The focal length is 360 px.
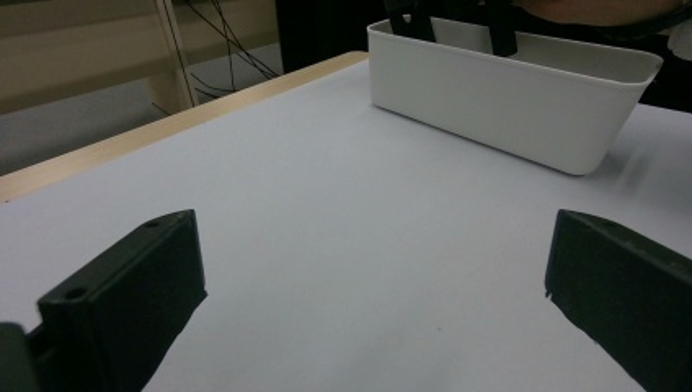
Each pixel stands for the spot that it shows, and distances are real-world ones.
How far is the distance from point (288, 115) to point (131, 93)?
84.43 inches

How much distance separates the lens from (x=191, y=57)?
1.582 metres

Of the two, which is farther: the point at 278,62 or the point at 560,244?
the point at 278,62

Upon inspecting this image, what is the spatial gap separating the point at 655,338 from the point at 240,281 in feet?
0.743

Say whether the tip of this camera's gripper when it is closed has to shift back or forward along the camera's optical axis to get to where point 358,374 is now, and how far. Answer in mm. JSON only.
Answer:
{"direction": "forward", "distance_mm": 83}

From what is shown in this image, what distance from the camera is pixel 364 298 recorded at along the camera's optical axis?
23.7cm

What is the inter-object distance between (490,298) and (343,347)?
0.104m

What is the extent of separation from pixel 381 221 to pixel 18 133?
7.322 ft

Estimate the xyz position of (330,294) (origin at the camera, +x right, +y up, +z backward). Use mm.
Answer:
(-11, -66, -238)

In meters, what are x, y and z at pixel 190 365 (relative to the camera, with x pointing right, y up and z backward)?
(-0.089, -0.096, -0.201)

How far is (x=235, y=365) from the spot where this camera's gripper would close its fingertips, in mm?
144

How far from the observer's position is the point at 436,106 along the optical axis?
0.393 meters

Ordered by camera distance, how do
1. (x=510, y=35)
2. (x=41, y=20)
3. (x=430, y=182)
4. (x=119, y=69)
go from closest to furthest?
(x=430, y=182), (x=510, y=35), (x=41, y=20), (x=119, y=69)

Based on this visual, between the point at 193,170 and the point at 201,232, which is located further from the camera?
the point at 193,170

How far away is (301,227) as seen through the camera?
11.39 inches

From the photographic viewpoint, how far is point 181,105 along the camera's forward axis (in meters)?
1.685

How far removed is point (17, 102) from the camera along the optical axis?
1229 mm

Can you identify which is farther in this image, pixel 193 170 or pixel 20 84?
pixel 20 84

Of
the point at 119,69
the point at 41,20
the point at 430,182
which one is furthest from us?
the point at 119,69

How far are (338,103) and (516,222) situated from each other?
28.1cm

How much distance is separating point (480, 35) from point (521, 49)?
0.165 ft

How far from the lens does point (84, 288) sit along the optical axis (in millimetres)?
57

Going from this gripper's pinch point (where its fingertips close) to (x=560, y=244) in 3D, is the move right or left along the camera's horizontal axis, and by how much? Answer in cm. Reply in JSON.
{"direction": "right", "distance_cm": 4.4}

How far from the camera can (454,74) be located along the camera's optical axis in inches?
14.12

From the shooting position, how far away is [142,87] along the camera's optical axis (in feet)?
6.958

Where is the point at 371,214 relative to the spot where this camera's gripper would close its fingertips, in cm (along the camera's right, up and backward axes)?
(1.2, -0.8, -18.9)

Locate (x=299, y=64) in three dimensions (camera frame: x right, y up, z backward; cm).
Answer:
(-20.6, 58.3, -156.2)
